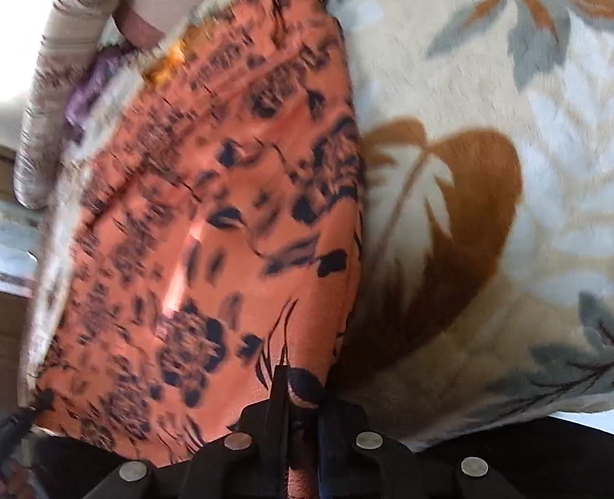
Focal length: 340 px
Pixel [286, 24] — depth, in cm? 25.3 cm
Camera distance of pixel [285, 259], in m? 0.170 m
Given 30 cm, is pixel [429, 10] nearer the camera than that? yes
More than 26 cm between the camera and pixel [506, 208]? no
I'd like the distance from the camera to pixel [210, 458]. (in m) 0.066 m
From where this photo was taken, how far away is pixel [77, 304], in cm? 37.1 cm
